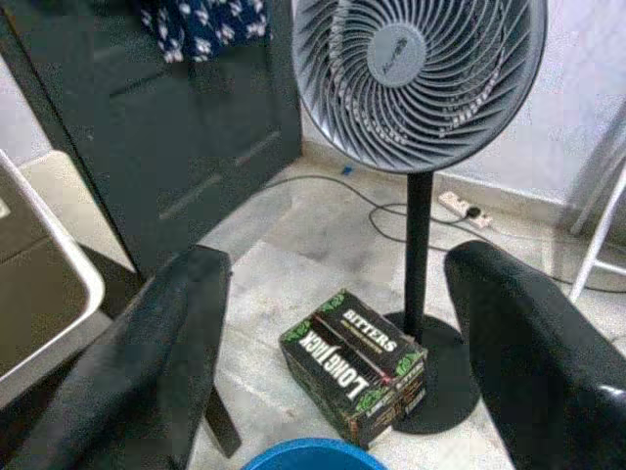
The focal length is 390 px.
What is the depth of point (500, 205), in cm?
119.5
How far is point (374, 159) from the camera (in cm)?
45.8
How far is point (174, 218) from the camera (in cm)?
107.2
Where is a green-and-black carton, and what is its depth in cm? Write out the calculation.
Location: (356, 360)
Edge pixels: (316, 310), (403, 418)
Size in the image = √((403 − 316)² + (418 − 310)²) = 139 px
True size ≈ 26.0 cm
Distance = focal length × true size ÷ size in the image = 390 × 26.0 ÷ 139 = 72.9 cm
